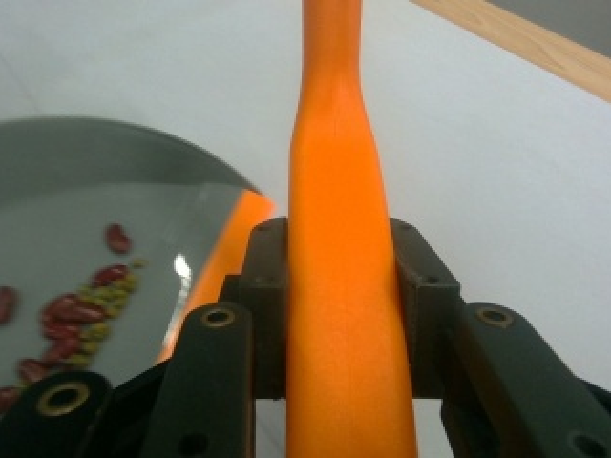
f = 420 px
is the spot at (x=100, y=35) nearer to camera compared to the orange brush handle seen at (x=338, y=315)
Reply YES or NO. NO
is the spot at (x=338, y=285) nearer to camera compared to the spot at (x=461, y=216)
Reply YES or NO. YES
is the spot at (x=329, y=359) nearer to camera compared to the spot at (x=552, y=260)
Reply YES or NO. YES
